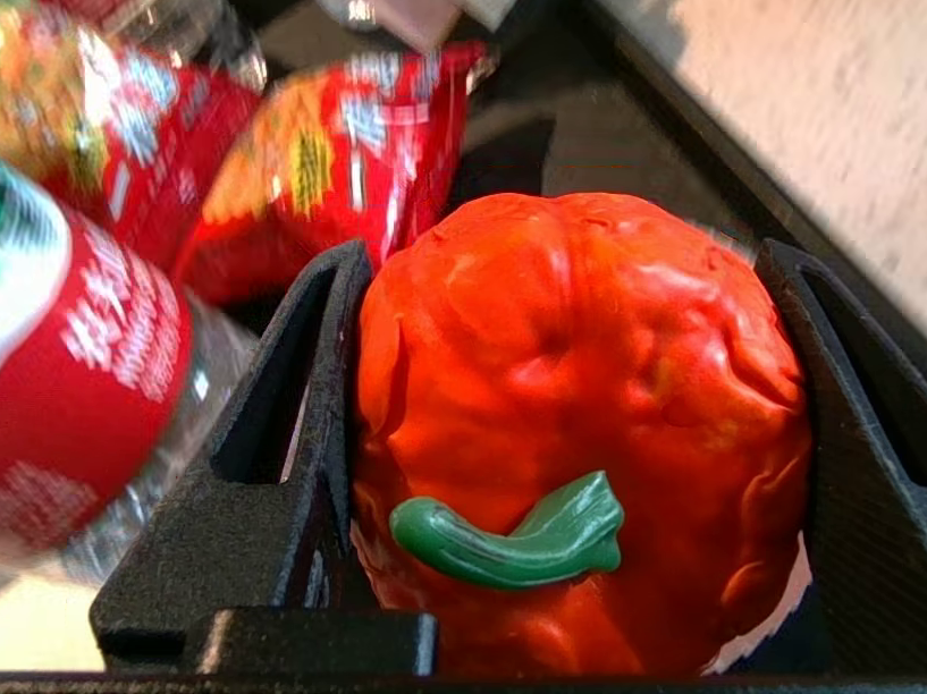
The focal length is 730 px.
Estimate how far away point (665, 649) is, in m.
0.082
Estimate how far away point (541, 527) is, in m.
0.079
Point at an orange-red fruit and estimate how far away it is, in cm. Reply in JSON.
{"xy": [572, 377], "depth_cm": 8.3}
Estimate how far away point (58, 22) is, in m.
0.235
